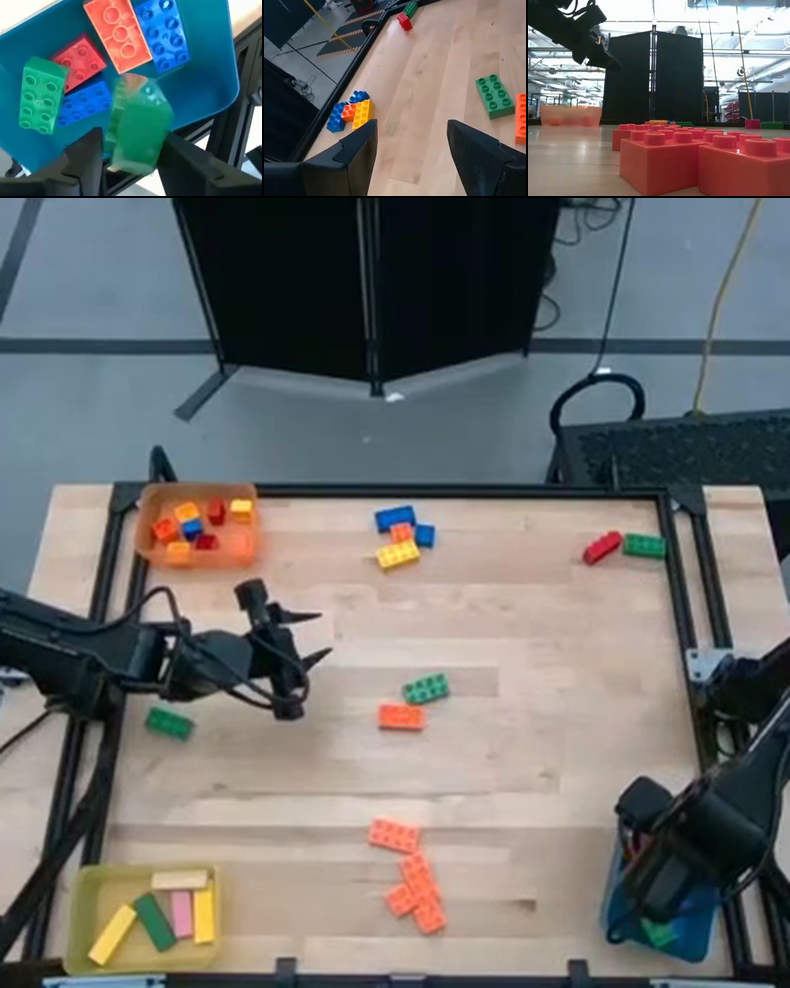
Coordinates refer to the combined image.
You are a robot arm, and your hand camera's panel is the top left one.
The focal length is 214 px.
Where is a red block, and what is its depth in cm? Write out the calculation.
Position in the image: (75, 61)
Endpoints: (66, 48), (87, 79)
Apparent size = √((87 − 66)² + (79 − 48)²) = 37 px
Real size ≈ 3.2 cm
Distance = focal length × real size ÷ apparent size = 214 × 3.2 ÷ 37 = 18.5 cm
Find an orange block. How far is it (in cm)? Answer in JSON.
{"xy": [117, 27], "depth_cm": 15.6}
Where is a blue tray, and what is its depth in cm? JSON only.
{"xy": [208, 77], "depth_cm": 17.9}
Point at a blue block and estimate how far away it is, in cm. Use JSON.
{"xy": [166, 29], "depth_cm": 16.7}
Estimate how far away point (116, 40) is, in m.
0.161
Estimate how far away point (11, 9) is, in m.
0.169
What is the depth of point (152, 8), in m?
0.158
